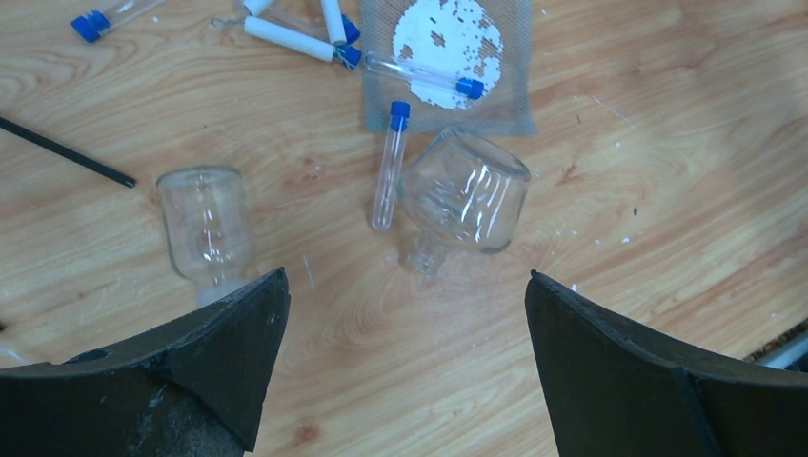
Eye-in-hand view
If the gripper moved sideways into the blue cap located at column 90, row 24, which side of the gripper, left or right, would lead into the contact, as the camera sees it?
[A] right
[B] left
B

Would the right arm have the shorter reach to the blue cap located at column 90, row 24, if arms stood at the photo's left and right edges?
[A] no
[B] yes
A

